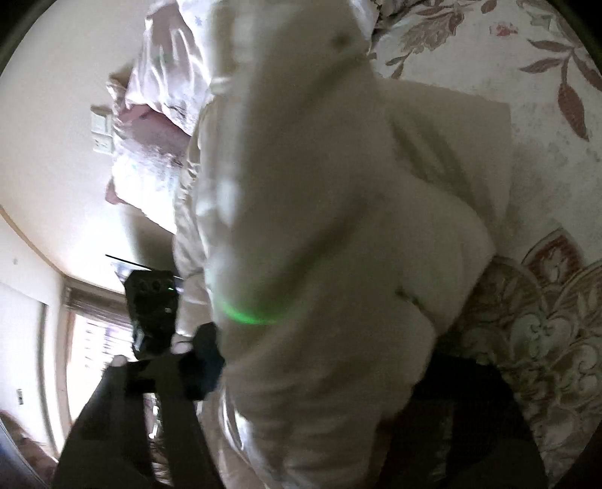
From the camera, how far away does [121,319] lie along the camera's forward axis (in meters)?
2.522

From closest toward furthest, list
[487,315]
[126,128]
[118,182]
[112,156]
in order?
[487,315] → [126,128] → [112,156] → [118,182]

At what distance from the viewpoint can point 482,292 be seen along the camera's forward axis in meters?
0.076

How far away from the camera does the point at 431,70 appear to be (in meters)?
0.117

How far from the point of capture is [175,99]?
0.961ft

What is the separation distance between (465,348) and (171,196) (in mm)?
597

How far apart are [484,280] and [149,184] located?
62.4 centimetres

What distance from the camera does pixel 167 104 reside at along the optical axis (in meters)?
0.301

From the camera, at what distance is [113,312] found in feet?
8.051

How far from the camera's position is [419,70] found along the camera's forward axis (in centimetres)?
12.8

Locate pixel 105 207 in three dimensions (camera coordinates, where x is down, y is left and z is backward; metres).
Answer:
(-0.176, 0.841, -0.729)

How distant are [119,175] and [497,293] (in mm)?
740

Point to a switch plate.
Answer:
(102, 132)

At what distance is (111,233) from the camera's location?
898 millimetres

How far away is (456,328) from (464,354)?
0.042 ft

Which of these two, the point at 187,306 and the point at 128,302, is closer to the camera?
the point at 187,306

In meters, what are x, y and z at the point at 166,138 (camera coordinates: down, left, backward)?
(-0.224, 0.276, -0.382)

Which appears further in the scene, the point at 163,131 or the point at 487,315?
the point at 163,131
